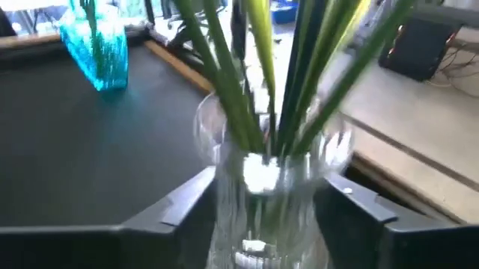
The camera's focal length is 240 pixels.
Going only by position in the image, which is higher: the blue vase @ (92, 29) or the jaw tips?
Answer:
The blue vase @ (92, 29)
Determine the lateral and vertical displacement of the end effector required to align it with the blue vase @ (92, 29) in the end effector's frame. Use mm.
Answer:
Left 204 mm and up 73 mm
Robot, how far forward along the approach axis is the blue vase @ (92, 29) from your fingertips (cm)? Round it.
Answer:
Approx. 24 cm
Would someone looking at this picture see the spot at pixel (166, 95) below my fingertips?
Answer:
No
